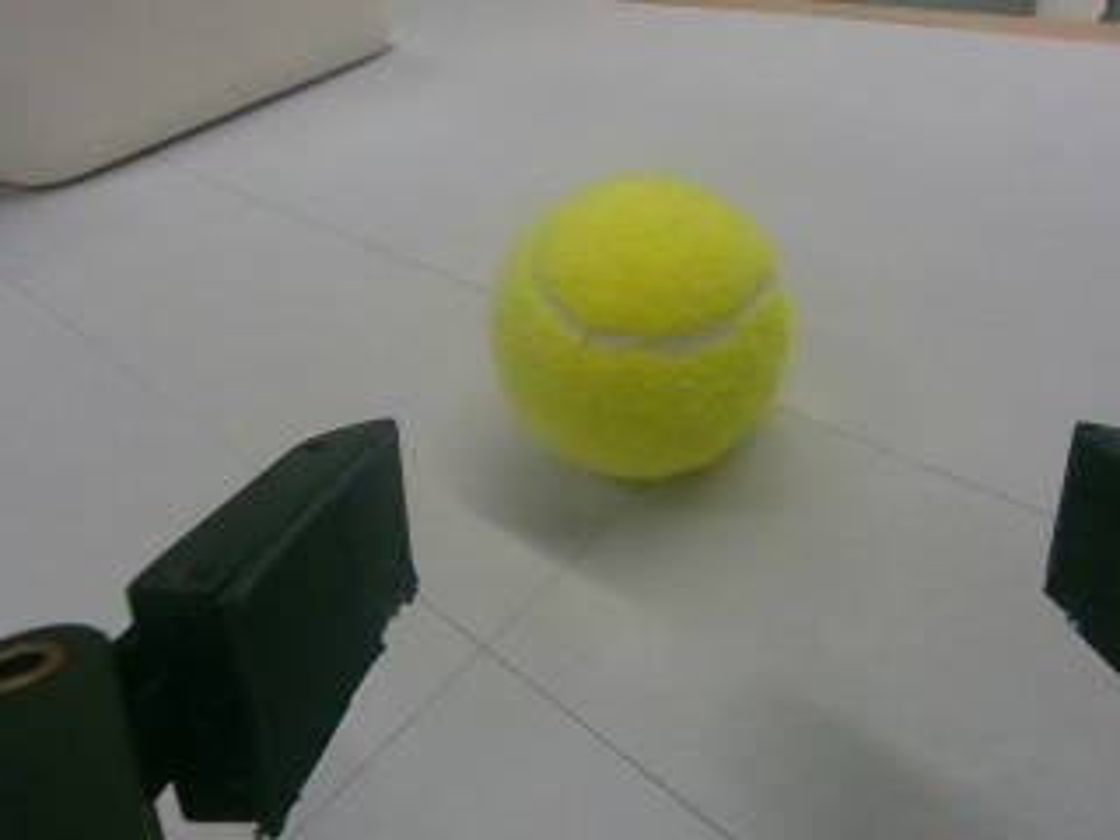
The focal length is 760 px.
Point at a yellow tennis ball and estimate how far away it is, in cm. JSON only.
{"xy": [638, 302], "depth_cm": 14.1}
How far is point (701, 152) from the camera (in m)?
0.318
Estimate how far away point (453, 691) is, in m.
0.147
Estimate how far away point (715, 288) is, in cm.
14.5
